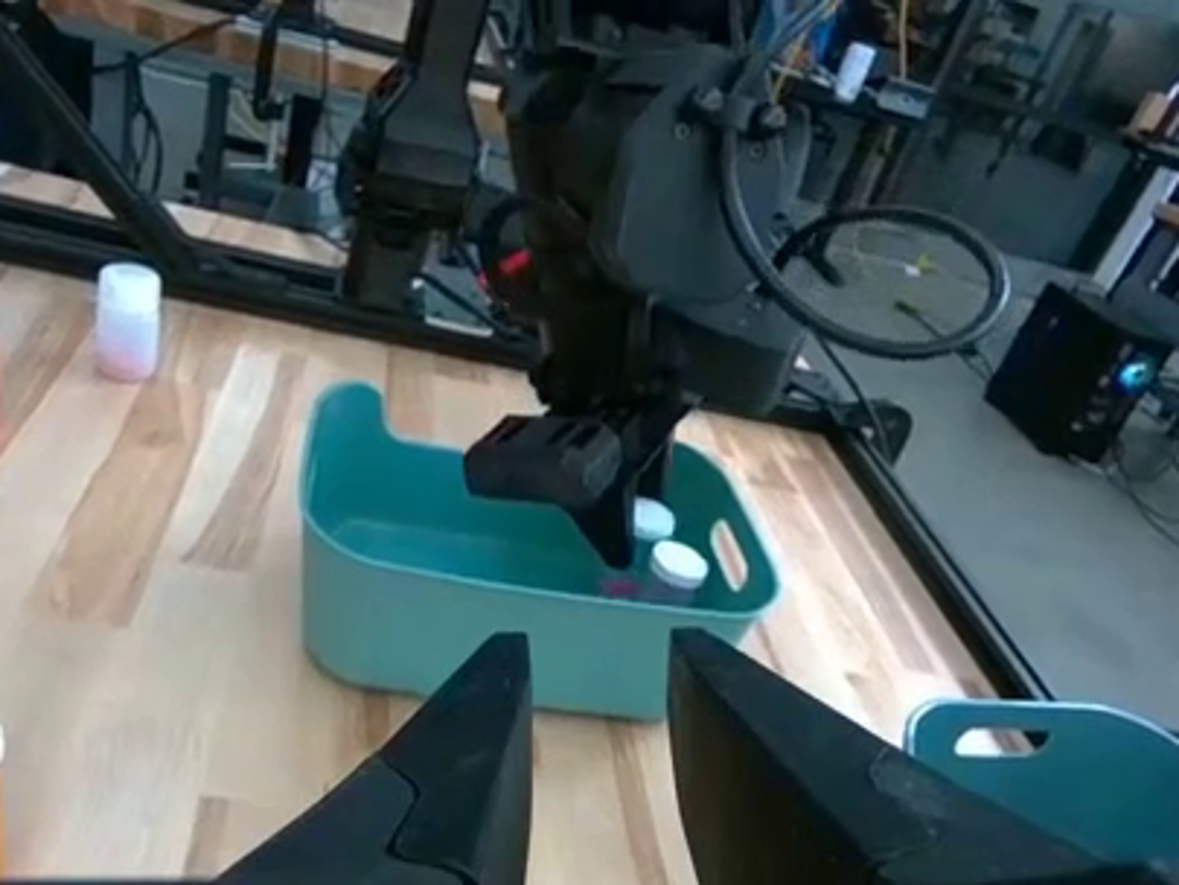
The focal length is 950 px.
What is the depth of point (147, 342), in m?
0.539
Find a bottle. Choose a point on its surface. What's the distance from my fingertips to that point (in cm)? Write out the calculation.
Where the fingertips would meet: pixel (619, 678), depth ≈ 10.9 cm
Bottle: pixel (129, 310), depth ≈ 52.3 cm
Ahead = object depth − fingertip depth = 52.3 − 10.9 = 41.4 cm
Right of the fingertips ≈ -23.1 cm
Down from the fingertips ≈ -13.3 cm
Total distance = √(ahead² + right² + down²) = √(41.4² + (-23.1)² + (-13.3)²) = 49.2 cm
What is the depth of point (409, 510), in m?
0.484
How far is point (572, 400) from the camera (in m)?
0.370
